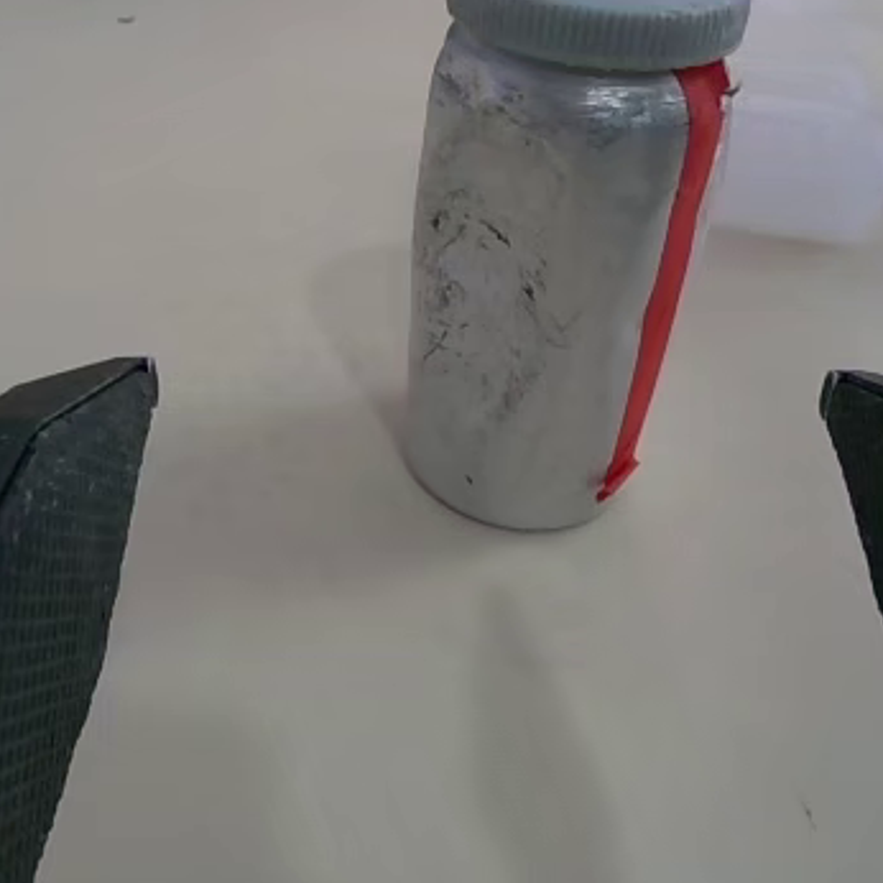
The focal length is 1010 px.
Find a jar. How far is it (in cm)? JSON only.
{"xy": [572, 139], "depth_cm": 15.6}
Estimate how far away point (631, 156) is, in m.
0.157
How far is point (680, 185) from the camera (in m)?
0.165
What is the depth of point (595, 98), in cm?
15.4
